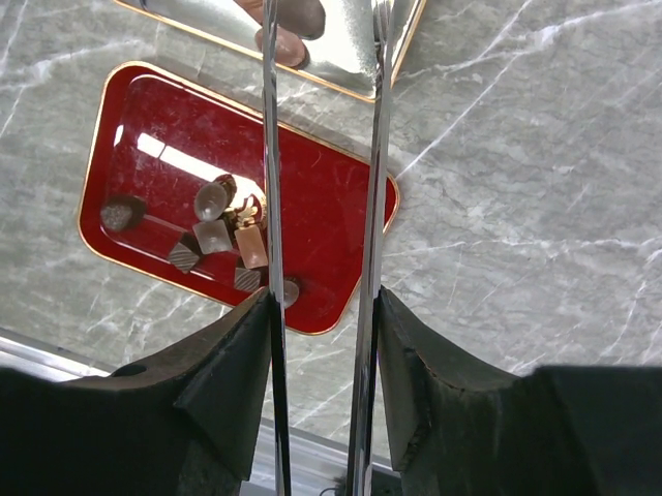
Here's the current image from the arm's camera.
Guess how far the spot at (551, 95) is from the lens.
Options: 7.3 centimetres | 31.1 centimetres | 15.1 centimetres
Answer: 31.1 centimetres
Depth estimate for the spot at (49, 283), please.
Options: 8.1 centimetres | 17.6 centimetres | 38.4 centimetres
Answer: 38.4 centimetres
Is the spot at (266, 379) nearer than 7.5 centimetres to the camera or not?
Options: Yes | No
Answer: No
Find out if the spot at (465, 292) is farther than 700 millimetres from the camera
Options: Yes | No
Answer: No
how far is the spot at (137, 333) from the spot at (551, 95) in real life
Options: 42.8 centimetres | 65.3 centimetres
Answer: 42.8 centimetres
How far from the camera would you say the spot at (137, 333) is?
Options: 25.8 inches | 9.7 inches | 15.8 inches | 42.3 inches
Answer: 15.8 inches
